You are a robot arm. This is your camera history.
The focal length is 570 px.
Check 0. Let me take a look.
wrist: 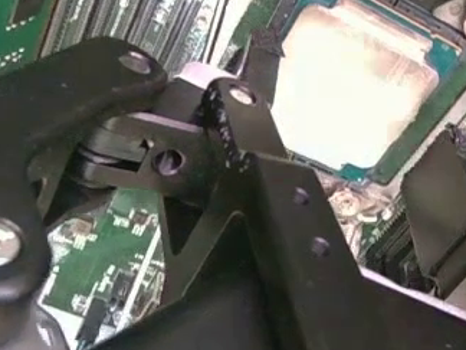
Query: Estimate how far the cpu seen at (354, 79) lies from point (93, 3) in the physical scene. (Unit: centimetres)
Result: 7.1 cm.
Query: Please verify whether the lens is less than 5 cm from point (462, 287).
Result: Nope.
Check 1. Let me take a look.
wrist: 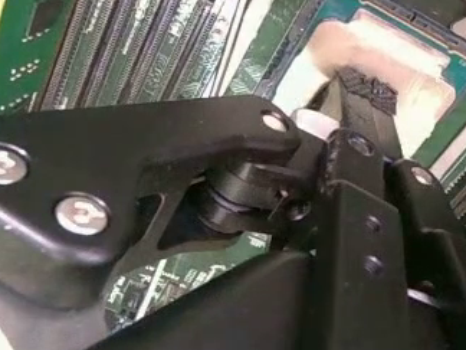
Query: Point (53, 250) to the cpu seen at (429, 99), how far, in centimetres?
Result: 11.1 cm.
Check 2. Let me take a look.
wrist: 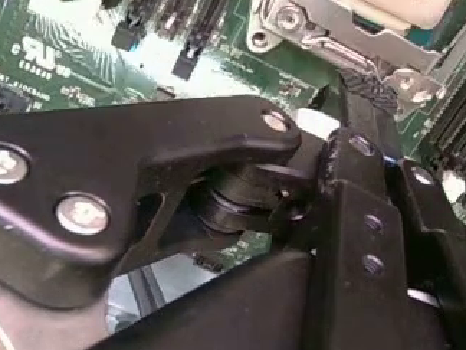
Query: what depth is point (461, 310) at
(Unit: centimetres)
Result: 8.3 cm.
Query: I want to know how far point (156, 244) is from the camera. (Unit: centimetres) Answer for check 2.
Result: 10.2 cm.
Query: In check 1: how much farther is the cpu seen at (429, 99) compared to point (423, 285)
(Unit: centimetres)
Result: 5.0 cm.
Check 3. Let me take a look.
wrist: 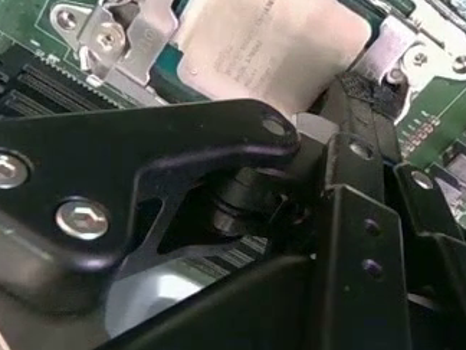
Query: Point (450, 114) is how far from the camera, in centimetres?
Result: 15.7 cm.
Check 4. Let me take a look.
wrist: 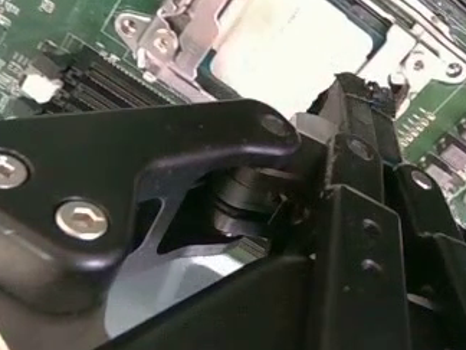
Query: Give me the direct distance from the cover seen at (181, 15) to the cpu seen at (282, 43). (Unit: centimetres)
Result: 3.4 cm.
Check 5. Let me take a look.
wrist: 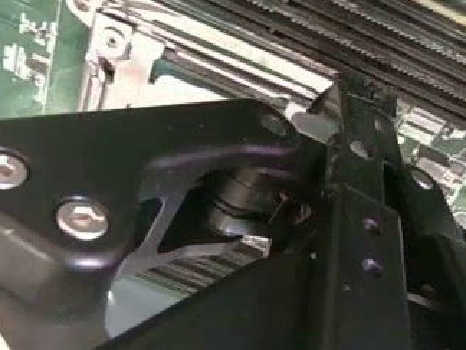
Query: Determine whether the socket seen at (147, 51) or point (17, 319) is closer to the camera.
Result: Point (17, 319).
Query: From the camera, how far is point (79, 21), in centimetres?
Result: 17.6 cm.
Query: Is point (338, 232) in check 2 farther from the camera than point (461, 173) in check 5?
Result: Nope.
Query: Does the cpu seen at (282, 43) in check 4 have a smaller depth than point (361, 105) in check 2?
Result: Nope.
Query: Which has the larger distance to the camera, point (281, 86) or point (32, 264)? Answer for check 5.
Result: Point (281, 86).
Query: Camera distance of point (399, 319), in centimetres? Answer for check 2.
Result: 7.3 cm.
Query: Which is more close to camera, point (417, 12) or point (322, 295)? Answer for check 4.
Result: Point (322, 295).
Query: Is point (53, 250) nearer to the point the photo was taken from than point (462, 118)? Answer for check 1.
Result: Yep.
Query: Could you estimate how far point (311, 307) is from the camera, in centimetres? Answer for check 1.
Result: 7.5 cm.
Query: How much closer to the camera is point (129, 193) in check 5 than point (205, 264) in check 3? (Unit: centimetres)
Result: 12.3 cm.
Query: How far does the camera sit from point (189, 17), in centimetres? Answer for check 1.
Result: 15.0 cm.
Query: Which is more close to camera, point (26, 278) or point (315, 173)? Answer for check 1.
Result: Point (26, 278).
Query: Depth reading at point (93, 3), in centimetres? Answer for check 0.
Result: 15.3 cm.
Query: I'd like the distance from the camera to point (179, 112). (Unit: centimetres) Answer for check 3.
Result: 10.0 cm.
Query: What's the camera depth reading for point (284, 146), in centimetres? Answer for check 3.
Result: 10.9 cm.
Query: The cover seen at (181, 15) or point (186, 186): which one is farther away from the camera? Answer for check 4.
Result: The cover seen at (181, 15).
